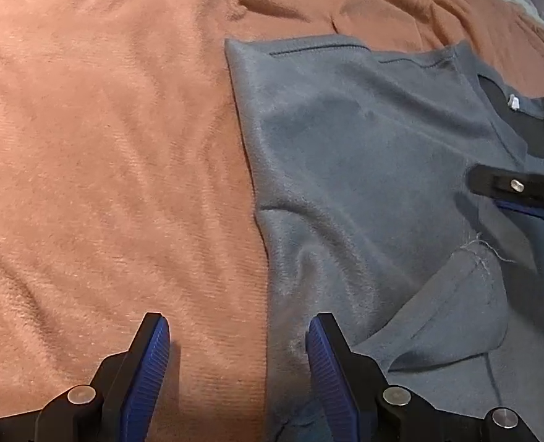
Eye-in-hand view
camera-to-small grey T-shirt at (363,178) distance = 212 millimeters
nearest pick (the spot at pixel (18,387), the spot at pixel (166,217)) = the spot at pixel (18,387)
relative depth the orange blanket at (16,102) wrt the spot at pixel (42,326) = 39 millimeters
nearer item, the spot at pixel (381,127) vs the spot at pixel (14,180) = the spot at pixel (14,180)
